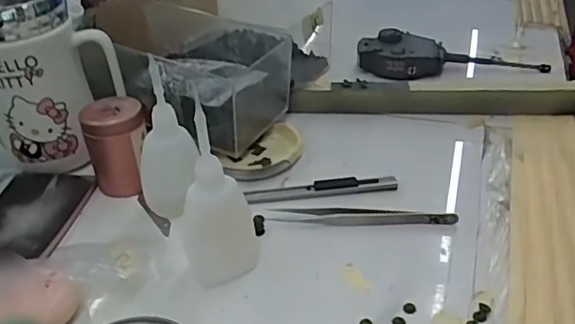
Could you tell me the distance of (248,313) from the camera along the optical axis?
0.32m

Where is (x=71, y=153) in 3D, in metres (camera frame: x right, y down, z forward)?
(-0.171, -0.007, 0.439)

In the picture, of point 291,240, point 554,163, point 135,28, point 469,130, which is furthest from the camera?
point 135,28

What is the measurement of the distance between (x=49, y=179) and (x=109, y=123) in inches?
3.30

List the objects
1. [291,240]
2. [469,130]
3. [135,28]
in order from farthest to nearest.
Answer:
[135,28] → [469,130] → [291,240]

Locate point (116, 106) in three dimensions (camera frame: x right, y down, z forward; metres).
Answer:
(-0.125, -0.041, 0.408)

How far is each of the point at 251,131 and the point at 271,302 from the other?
17.6cm

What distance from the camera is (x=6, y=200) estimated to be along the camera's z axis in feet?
1.37

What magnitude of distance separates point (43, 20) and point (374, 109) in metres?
0.28

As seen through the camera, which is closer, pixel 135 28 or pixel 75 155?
pixel 75 155

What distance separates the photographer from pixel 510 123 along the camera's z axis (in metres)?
0.49

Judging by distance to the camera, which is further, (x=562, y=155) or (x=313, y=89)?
(x=313, y=89)

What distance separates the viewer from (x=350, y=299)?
33.2cm

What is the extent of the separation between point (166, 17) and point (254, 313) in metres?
0.36

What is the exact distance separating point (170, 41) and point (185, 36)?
0.02 metres

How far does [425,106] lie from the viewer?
498 mm

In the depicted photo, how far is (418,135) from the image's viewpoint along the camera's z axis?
19.51 inches

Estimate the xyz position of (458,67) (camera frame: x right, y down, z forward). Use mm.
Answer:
(177, -98, 576)

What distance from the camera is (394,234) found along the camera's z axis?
0.38 meters

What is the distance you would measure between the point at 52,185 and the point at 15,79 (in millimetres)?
84

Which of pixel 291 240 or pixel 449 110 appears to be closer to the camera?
pixel 291 240

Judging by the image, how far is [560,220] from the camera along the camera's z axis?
362 mm

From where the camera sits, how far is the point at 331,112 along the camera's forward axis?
0.51 metres
